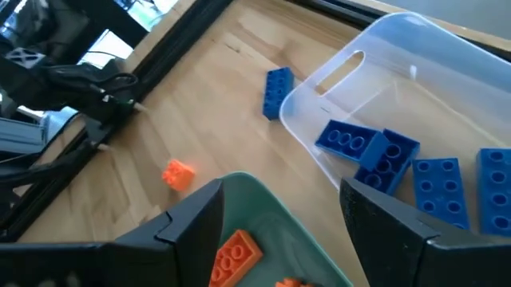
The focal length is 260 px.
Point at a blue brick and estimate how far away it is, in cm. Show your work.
Pixel: (279, 76)
Edges: (275, 119), (281, 69)
Size in pixels = √((281 − 275)² + (119 − 69)²) = 50 px
Physical size ≈ 6.7 cm
Depth = focal length × physical size / size in pixels = 260 × 6.7 / 50 = 34.8 cm
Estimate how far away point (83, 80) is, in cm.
44.5
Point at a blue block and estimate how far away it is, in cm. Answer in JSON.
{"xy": [437, 174], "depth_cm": 20.8}
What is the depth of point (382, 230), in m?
0.074
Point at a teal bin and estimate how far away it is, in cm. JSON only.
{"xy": [295, 257], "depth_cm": 25.6}
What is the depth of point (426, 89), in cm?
26.1
